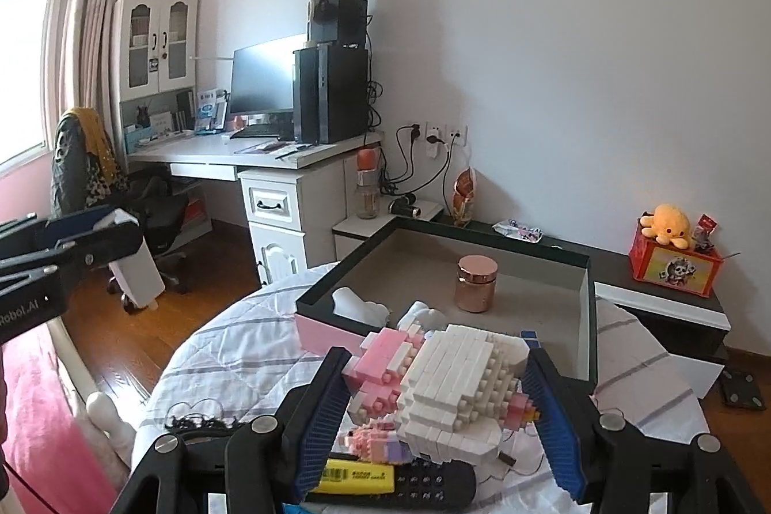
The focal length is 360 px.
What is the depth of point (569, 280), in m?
0.449
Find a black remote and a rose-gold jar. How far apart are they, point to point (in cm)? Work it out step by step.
Black remote: at (424, 486), depth ~ 21.1 cm
Rose-gold jar: at (475, 285), depth ~ 38.6 cm
Offset across the image ~ 14.0 cm
Depth offset = 38.6 - 21.1 = 17.5 cm
Distance = sqrt(offset across the image**2 + depth offset**2) = sqrt(14.0**2 + 17.5**2) = 22.4 cm
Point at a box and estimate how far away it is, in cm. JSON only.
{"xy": [658, 264], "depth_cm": 103.7}
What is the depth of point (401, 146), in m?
1.406
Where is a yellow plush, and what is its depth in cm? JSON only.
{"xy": [667, 223], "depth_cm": 98.4}
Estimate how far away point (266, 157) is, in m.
1.038
